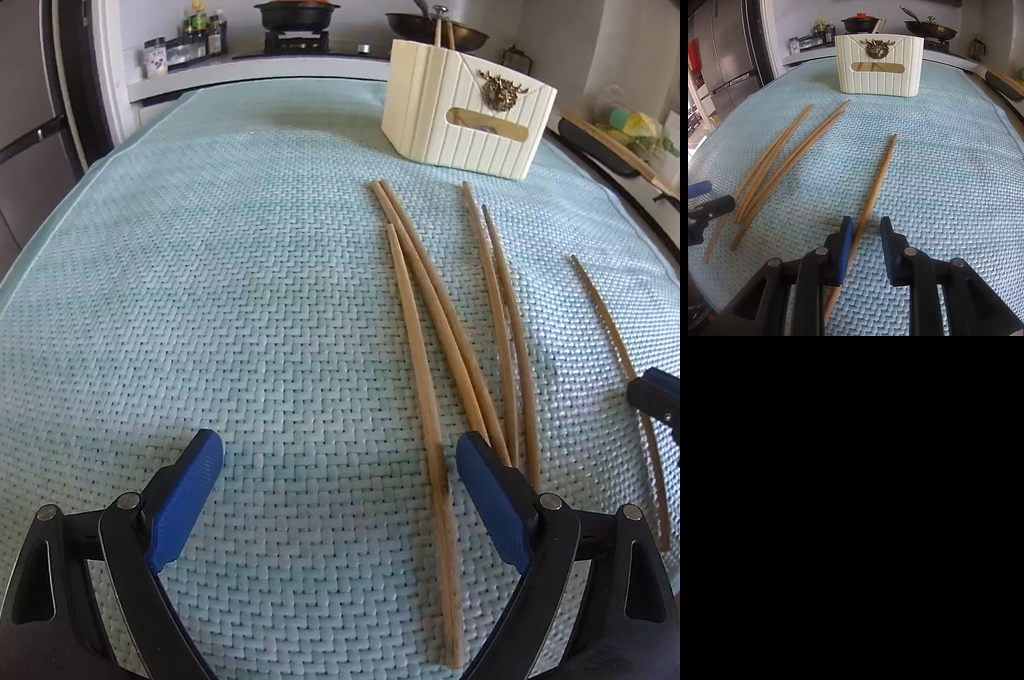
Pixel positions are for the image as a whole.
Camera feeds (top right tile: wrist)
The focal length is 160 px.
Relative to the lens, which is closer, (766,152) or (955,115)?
(766,152)

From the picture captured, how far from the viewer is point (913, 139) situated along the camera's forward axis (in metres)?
0.196

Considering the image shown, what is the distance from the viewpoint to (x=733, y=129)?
0.928 ft

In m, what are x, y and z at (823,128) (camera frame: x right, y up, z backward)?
(-0.046, 0.055, -0.211)

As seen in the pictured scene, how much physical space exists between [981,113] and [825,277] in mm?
379

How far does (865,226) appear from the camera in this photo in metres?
0.126

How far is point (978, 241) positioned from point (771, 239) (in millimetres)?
190

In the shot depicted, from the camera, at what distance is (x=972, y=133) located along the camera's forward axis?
7.81 inches

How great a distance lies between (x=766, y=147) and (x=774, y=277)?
0.209m

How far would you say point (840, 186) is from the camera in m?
0.156

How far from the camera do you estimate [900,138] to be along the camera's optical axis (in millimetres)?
197

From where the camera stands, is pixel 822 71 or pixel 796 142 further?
pixel 822 71

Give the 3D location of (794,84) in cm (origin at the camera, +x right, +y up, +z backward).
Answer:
(-18.5, 24.6, -39.9)

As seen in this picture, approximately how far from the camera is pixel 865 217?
0.130 metres

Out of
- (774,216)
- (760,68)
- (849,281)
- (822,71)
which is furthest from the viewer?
(760,68)

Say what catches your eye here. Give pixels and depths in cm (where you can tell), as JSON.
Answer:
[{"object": "pot", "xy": [861, 22]}, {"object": "pan", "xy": [930, 29]}, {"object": "cream utensil holder", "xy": [878, 67], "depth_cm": 24.5}, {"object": "fridge", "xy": [723, 60]}]

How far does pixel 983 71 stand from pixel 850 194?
75.3 cm

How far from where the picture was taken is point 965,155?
169mm
